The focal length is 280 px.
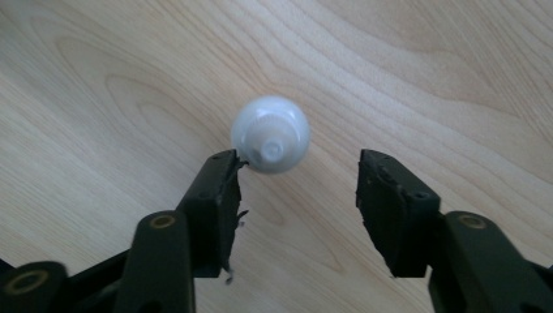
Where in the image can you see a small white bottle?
(271,133)

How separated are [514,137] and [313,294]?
0.147 metres

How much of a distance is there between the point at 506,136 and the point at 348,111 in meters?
0.091

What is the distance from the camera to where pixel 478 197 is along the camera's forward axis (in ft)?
0.540

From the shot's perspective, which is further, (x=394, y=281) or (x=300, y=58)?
(x=394, y=281)

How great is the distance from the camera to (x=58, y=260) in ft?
0.540

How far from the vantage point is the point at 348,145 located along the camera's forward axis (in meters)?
0.156

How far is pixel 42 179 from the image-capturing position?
0.155m

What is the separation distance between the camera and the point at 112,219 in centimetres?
16.1

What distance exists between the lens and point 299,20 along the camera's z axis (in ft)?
0.470

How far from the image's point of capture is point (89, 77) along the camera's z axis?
0.146m

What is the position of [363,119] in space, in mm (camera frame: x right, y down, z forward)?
(47, -20, 154)

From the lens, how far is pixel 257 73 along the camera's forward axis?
148 mm

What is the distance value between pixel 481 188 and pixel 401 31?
3.98 inches

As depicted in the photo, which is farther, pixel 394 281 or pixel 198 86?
pixel 394 281

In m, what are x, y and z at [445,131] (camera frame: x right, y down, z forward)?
(0.094, -0.014, 0.156)

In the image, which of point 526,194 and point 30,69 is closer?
point 30,69
